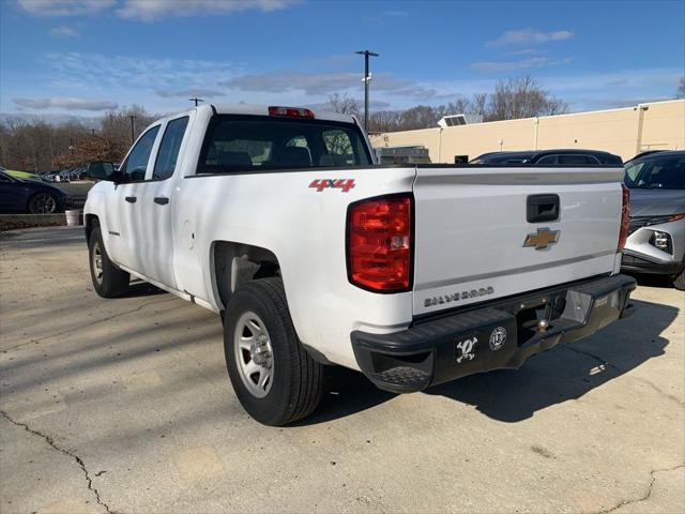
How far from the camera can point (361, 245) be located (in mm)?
2385

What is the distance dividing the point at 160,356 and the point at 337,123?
2557 millimetres

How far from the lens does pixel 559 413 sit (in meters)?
3.48

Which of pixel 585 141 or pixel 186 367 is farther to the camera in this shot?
pixel 585 141

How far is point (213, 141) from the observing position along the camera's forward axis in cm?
410

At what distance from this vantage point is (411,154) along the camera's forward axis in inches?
285

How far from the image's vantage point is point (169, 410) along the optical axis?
347cm

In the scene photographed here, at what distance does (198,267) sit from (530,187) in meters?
2.23

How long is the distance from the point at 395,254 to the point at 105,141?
71.3 m

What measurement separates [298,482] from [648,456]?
6.48ft

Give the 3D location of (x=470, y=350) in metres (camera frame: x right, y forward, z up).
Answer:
(0.60, 2.49, -0.44)

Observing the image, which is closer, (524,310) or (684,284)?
(524,310)

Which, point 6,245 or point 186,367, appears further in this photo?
point 6,245

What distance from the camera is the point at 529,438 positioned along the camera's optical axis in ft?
10.4

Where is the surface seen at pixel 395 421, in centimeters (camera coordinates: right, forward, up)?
(33, 334, -103)

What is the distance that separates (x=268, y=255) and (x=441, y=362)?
1.35 metres

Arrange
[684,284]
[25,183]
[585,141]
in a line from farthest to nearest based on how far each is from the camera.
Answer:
[585,141], [25,183], [684,284]

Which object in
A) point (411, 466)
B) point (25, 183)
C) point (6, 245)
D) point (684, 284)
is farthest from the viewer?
point (25, 183)

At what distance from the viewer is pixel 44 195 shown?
15.5 metres

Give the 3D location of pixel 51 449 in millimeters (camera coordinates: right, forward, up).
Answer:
(-1632, 2992, -1079)

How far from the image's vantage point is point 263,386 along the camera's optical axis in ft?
10.6

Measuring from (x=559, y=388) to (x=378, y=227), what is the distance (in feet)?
7.69

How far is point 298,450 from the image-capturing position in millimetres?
3008
